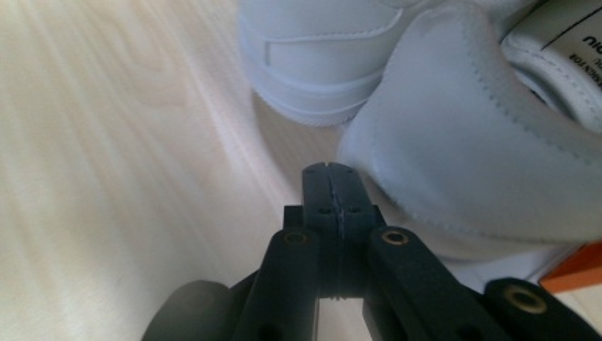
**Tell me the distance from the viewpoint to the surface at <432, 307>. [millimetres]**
around 51 mm

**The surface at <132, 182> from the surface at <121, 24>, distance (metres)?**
around 0.113 m

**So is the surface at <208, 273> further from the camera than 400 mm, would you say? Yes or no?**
no

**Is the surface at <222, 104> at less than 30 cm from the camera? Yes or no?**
yes

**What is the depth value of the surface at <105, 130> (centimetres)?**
around 18.8 cm

